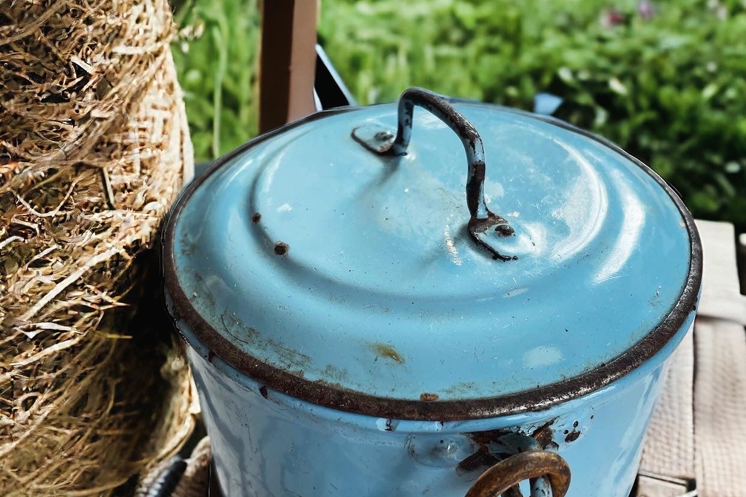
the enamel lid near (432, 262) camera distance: 53.3 cm
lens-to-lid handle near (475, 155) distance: 52.7 cm
